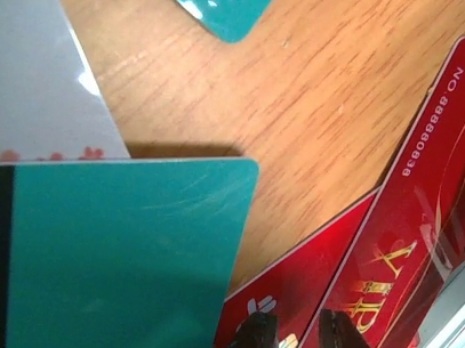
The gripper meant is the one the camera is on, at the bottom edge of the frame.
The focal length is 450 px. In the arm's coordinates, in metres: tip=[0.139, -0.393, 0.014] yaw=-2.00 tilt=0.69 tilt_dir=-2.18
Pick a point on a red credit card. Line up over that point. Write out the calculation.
Red credit card: pixel (383, 268)
Spot straight below the gripper: (281, 318)
Error right in the picture ≈ 0.032 m
Error up in the picture ≈ -0.003 m
Picture right, in the arm's axes = (cos(yaw), sin(yaw)) = (cos(-2.00), sin(-2.00)) = (-0.416, -0.909)
Picture up, in the arm's axes = (-sin(yaw), cos(yaw)) = (0.909, -0.416)
Move = error right × picture right + error up × picture up = 0.032 × (-0.416, -0.909) + (-0.003) × (0.909, -0.416) = (-0.016, -0.028) m
Goal = tip + move = (0.139, -0.393) + (-0.016, -0.028) = (0.123, -0.421) m
Distance to move = √((-0.016)² + (-0.028)²) = 0.032 m
Lined up to begin with (within 0.02 m)? 0.032 ≥ 0.02, so no
